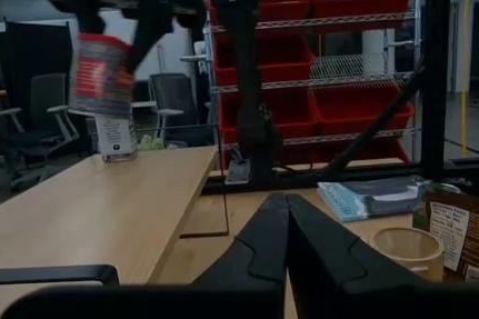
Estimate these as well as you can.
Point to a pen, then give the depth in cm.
No pen visible

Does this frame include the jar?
Yes

